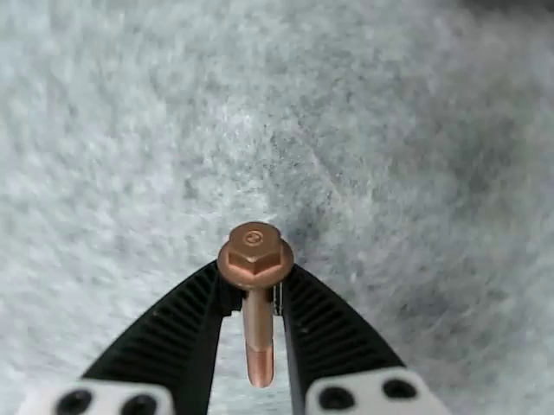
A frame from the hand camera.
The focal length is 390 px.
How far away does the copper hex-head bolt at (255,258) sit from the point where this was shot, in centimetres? Maybe 10.9 centimetres.
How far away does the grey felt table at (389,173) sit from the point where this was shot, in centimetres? Maybe 14.4 centimetres.
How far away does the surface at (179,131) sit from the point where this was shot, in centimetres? Maybe 13.3 centimetres.
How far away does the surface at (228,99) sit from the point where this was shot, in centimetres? Maybe 12.8 centimetres.
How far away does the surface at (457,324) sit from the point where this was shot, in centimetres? Maybe 18.4 centimetres.
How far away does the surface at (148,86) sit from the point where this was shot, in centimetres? Maybe 12.5 centimetres.
